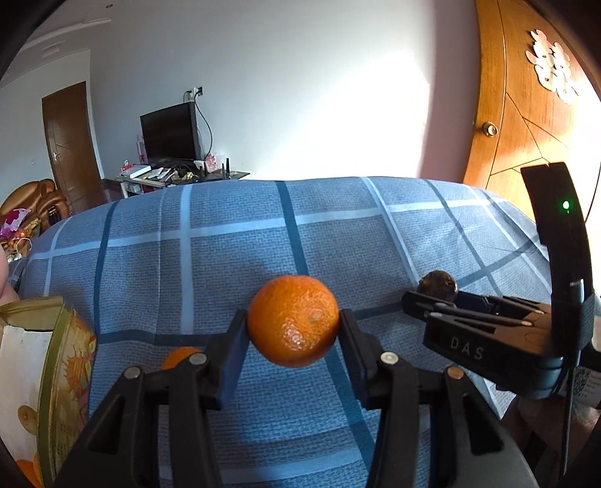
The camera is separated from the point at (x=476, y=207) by 10in.
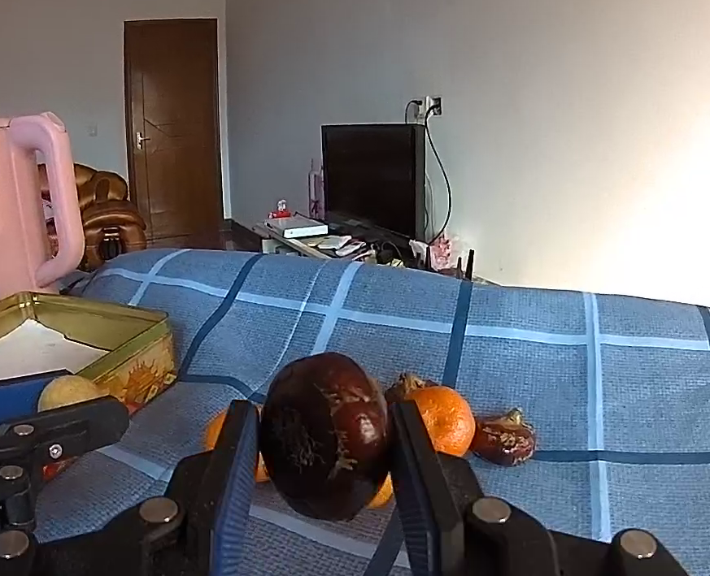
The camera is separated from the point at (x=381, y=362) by 15in.
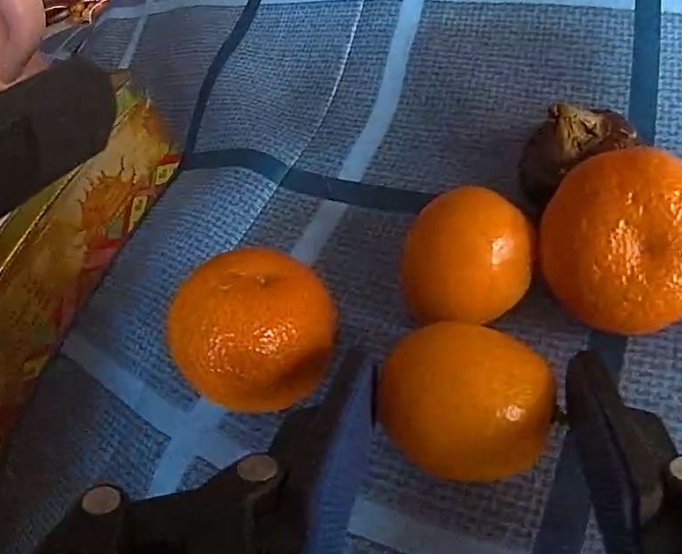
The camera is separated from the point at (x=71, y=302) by 8in.
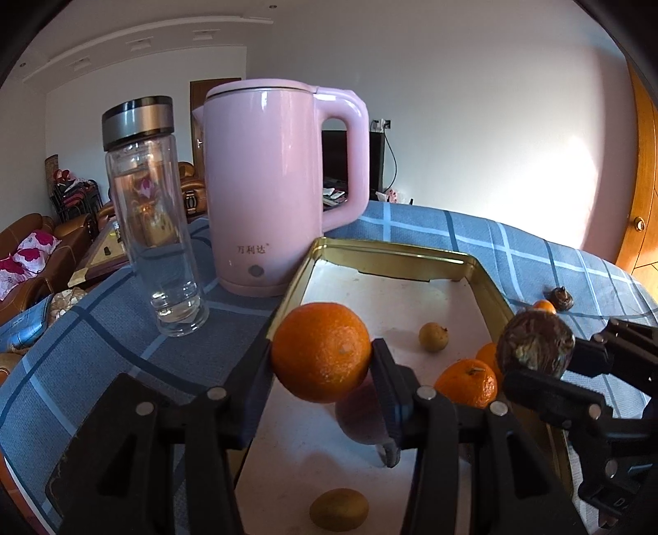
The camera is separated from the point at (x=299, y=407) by 6in.
